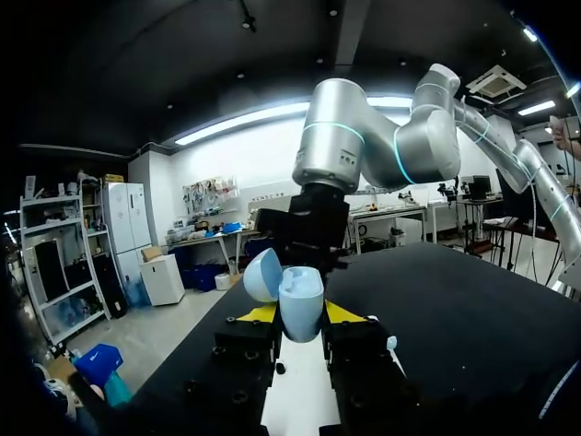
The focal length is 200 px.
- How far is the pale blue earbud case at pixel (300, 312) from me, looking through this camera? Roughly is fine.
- 4 in.
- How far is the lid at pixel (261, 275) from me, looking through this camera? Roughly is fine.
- 4 in.
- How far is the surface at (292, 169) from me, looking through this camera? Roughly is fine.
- 123 in.
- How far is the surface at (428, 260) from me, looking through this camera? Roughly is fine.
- 17 in.
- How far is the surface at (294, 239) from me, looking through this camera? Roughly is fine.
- 9 in.
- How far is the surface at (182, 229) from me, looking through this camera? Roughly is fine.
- 118 in.
